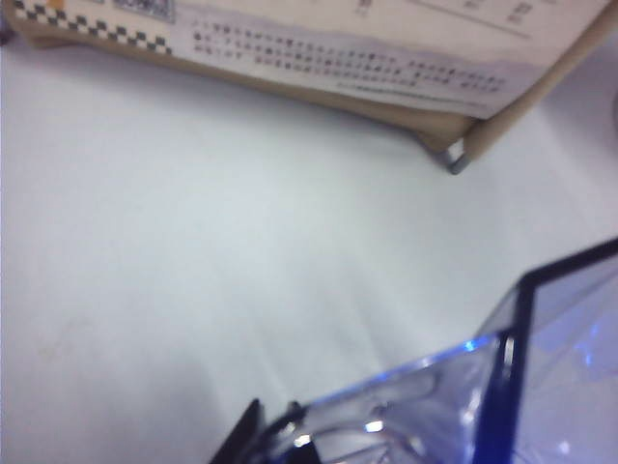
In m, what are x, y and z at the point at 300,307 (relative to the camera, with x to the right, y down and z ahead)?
(-0.006, 0.027, 0.159)

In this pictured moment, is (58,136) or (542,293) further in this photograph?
(542,293)

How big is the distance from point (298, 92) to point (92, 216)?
0.282 ft

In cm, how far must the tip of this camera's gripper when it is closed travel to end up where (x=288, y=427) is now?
5.7

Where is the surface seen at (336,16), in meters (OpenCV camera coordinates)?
(0.006, -0.062, 0.127)

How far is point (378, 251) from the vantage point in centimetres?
17.3

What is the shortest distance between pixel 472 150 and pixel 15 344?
0.175m

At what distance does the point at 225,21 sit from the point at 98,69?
6.9cm

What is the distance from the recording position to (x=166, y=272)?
0.153 meters

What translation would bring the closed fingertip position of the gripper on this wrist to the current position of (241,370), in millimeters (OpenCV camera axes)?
(-16, 8, 53)

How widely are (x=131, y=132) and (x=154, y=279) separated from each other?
5.8 centimetres

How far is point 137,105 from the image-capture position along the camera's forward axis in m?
0.171

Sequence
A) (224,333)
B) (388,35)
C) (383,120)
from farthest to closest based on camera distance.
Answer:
(383,120) > (224,333) > (388,35)

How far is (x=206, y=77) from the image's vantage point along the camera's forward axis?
18.2 cm

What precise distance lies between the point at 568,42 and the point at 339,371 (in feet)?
0.408

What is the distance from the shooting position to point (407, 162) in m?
0.190

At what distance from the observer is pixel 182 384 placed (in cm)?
14.2

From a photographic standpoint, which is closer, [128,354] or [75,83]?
[128,354]

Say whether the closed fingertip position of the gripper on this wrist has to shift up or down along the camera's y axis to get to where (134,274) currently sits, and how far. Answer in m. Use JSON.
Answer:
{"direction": "up", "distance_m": 0.024}

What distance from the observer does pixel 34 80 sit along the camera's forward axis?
16.4cm

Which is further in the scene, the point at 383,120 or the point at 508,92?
the point at 383,120

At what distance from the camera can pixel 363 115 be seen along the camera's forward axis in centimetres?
19.3

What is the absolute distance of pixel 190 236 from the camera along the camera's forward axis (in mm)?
159

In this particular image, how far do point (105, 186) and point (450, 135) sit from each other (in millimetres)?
133

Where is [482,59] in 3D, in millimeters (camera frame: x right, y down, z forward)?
(50, -52, 133)

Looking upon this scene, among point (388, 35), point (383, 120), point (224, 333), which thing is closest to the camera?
point (388, 35)

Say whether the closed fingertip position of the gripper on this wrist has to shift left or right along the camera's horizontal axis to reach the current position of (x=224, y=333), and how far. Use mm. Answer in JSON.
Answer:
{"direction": "left", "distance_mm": 22}
